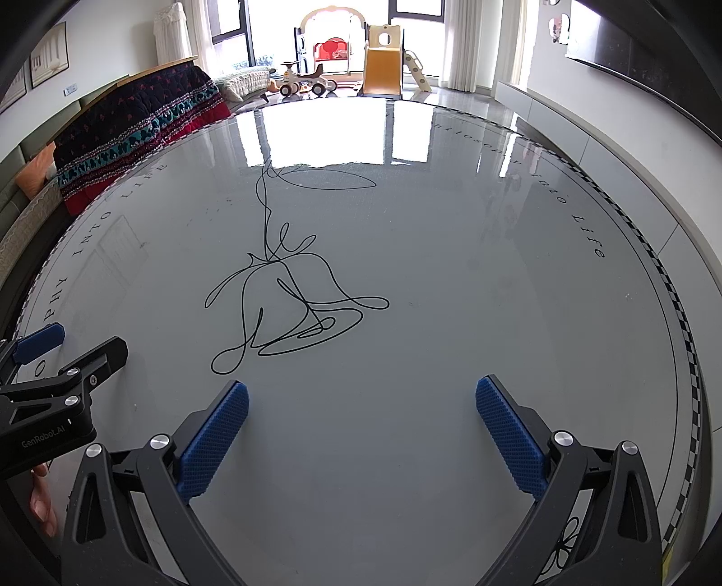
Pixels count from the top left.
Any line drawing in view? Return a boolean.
True
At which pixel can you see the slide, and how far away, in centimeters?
(384, 67), 176.3 cm
